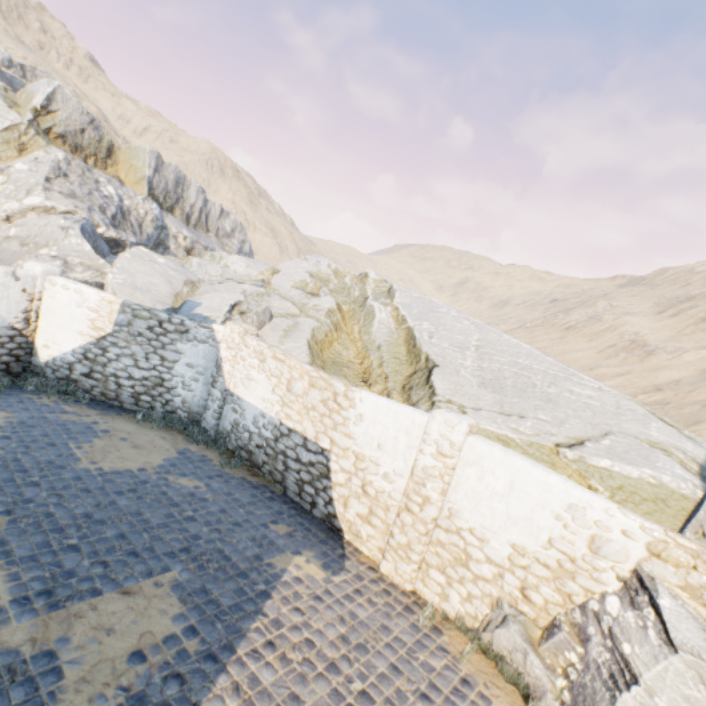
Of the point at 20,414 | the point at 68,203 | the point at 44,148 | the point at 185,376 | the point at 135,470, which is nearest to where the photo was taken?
the point at 135,470

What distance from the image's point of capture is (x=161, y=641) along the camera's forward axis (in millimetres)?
5124

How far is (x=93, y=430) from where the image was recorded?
9.89 meters

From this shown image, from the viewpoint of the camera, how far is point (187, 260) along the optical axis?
27070mm

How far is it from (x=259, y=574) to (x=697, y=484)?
8352 mm

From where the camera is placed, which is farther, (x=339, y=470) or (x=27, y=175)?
(x=27, y=175)

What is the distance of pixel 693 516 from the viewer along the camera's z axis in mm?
7501

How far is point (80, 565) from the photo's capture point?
587 centimetres

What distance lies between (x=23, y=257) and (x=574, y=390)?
18.5 m

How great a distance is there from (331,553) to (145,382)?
7.20 meters

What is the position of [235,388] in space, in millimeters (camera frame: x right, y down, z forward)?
(-3149, 947, 11144)

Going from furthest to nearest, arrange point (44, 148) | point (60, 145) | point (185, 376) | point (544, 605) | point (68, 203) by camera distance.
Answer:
point (60, 145), point (44, 148), point (68, 203), point (185, 376), point (544, 605)

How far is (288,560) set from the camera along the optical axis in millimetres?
7428

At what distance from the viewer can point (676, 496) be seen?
8.34 meters

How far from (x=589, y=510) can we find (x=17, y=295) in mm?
13673

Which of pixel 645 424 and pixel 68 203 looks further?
pixel 68 203

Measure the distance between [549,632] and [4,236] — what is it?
21626 millimetres

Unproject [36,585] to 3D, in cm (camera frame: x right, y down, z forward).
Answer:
(-416, 305, 533)

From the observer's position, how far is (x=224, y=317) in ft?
40.5

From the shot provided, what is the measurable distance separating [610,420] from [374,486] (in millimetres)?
5944

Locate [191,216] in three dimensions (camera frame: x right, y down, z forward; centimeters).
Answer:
(-1287, -1077, 3338)

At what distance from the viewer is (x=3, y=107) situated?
81.7ft
